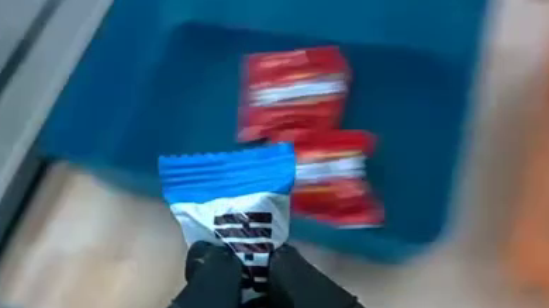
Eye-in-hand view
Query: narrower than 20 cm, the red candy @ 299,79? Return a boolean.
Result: true
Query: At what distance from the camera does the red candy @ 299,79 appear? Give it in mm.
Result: 335 mm
